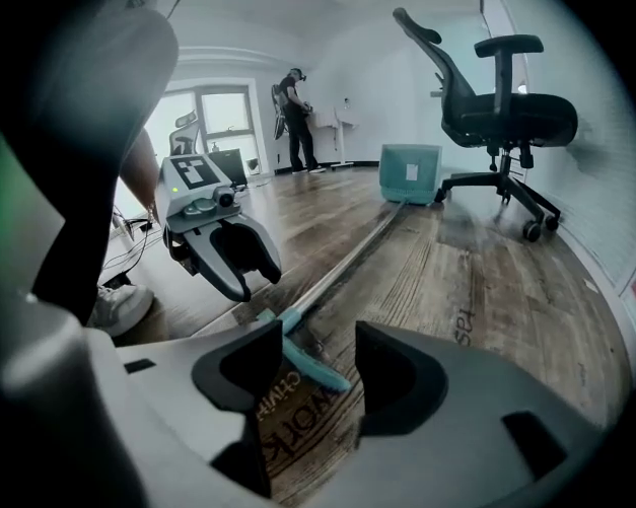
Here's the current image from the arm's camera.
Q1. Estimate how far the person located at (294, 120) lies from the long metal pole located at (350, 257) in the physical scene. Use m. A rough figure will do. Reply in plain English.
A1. I'd say 2.49 m.

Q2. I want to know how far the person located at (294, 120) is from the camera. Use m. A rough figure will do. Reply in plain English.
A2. I'd estimate 1.77 m.

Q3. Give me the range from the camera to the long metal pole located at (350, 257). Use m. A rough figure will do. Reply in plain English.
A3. The camera is 0.28 m from the long metal pole located at (350, 257).

